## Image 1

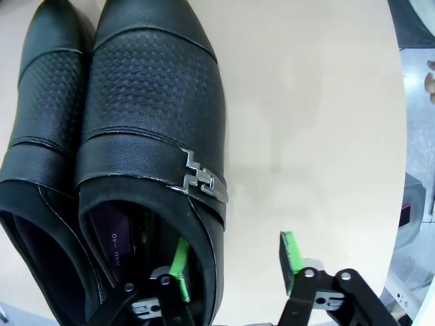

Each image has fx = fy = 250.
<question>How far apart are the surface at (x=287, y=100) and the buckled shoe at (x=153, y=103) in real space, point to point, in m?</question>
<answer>around 0.109 m</answer>
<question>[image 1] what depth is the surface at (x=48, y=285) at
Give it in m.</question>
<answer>around 0.132 m</answer>
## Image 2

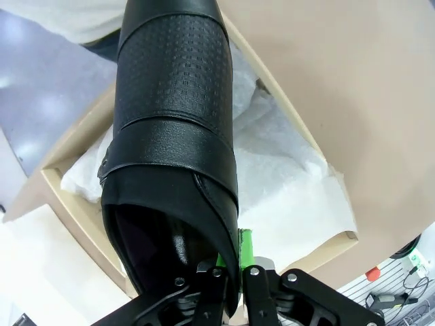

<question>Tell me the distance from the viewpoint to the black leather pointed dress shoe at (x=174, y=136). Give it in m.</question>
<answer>around 0.097 m</answer>
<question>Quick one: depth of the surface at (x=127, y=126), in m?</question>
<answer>around 0.103 m</answer>
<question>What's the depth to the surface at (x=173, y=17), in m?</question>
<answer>around 0.111 m</answer>
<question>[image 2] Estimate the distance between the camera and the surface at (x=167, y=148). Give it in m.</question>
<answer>around 0.094 m</answer>
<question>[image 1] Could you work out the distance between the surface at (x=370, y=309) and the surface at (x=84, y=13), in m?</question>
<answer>around 0.278 m</answer>
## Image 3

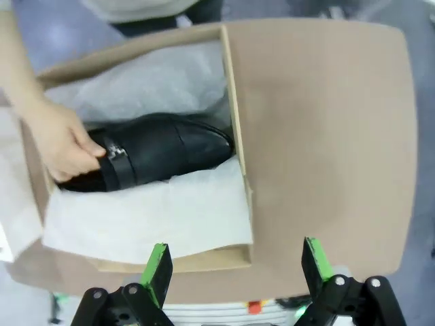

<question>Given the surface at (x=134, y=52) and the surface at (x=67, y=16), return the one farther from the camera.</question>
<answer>the surface at (x=67, y=16)</answer>
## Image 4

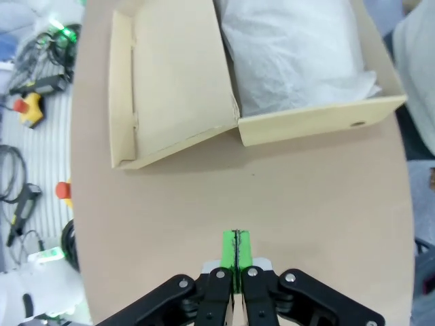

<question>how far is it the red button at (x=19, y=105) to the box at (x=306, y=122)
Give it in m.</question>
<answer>around 0.720 m</answer>
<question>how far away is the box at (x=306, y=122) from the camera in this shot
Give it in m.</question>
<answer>around 0.278 m</answer>
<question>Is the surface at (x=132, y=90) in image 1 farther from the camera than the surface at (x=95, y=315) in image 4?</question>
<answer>no</answer>
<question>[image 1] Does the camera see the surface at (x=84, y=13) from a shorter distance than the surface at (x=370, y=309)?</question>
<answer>no</answer>
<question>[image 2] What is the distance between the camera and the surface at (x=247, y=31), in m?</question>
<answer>around 0.335 m</answer>
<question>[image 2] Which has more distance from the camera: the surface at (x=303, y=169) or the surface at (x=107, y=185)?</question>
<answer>the surface at (x=303, y=169)</answer>
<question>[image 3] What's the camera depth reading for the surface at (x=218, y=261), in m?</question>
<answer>around 0.467 m</answer>
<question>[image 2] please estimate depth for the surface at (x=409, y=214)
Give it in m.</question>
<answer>around 0.389 m</answer>
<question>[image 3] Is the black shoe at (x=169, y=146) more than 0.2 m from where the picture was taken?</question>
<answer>yes</answer>
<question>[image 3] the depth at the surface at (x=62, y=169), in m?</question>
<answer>around 0.280 m</answer>
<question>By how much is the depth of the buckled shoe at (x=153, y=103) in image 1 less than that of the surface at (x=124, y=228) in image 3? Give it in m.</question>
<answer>0.268 m</answer>
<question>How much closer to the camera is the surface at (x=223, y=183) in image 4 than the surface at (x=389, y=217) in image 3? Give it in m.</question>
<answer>0.101 m</answer>
